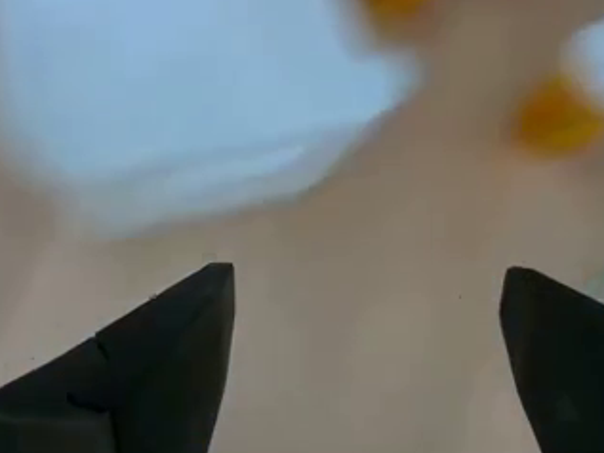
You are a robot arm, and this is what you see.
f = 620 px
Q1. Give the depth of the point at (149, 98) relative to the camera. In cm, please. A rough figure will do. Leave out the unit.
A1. 28

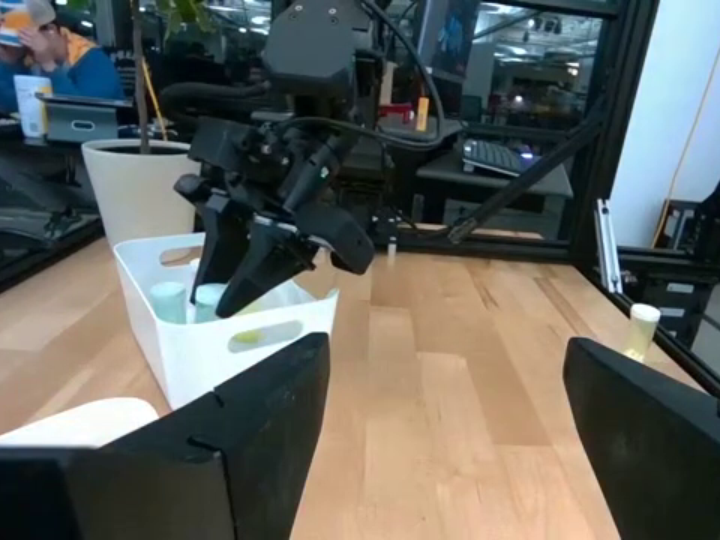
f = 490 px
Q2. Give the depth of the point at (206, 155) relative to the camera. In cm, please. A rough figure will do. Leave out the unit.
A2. 35

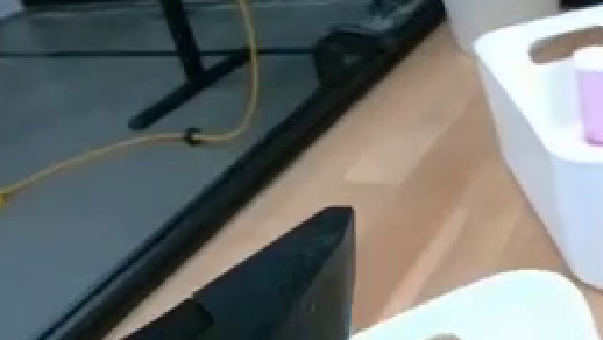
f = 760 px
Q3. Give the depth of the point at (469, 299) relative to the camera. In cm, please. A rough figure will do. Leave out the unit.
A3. 27

